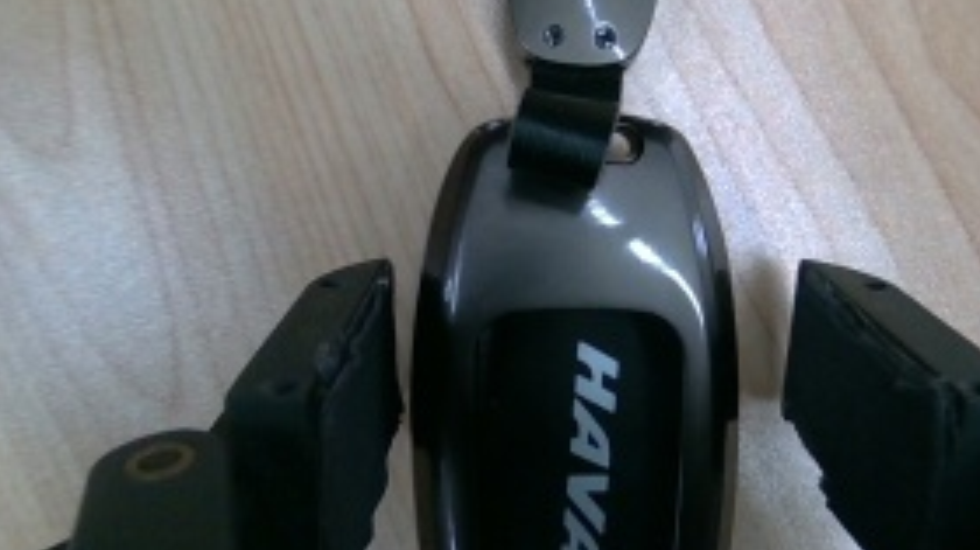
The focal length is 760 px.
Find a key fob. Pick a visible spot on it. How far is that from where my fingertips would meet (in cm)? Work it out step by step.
Where the fingertips would meet: pixel (587, 317), depth ~ 11.2 cm
Key fob: pixel (575, 383), depth ~ 7.9 cm
Ahead = object depth - fingertip depth = 7.9 - 11.2 = -3.3 cm
Right of the fingertips ~ -0.4 cm
Down from the fingertips ~ 0.5 cm
Straight-line distance = sqrt(ahead**2 + right**2 + down**2) = sqrt((-3.3)**2 + (-0.4)**2 + 0.5**2) = 3.4 cm
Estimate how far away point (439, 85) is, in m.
0.110
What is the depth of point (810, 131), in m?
0.110
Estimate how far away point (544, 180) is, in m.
0.078
